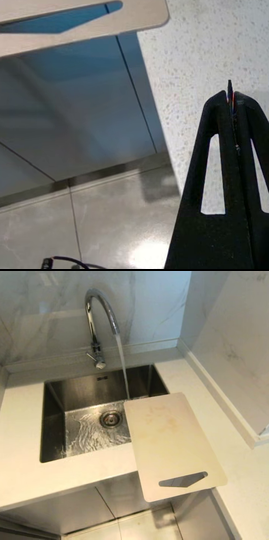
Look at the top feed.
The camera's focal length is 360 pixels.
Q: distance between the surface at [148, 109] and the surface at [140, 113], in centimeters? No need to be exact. 3 cm.
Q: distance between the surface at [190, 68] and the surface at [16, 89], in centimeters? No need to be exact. 36 cm.
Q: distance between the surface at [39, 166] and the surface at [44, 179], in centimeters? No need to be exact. 11 cm.
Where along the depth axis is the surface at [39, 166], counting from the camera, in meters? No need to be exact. 0.95 m.
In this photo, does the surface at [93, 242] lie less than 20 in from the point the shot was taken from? Nope.
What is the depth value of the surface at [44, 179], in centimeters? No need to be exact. 106 cm.
